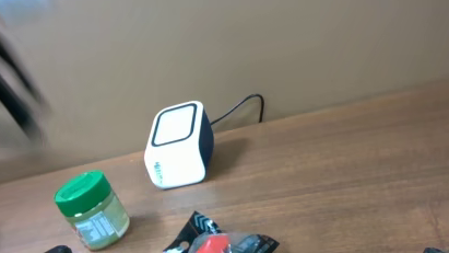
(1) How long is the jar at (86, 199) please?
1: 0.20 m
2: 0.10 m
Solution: 2
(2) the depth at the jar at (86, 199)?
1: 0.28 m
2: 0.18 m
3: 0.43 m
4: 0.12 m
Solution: 3
